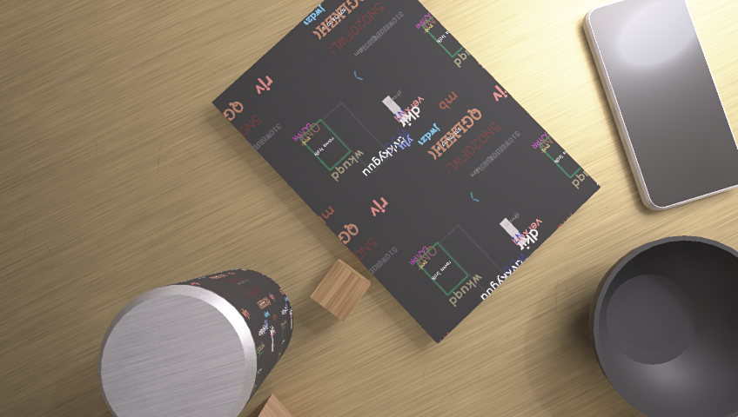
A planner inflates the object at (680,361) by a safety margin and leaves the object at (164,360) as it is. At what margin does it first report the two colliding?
18.9 cm

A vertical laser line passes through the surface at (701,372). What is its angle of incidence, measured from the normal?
47 degrees

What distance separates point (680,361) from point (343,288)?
23.6 cm

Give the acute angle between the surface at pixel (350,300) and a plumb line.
90 degrees

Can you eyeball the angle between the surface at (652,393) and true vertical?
35 degrees

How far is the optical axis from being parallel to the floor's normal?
3 degrees

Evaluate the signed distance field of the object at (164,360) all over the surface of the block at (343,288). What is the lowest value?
1.8 cm

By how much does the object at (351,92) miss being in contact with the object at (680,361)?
4.0 cm

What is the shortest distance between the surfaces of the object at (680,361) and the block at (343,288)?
13.9 cm

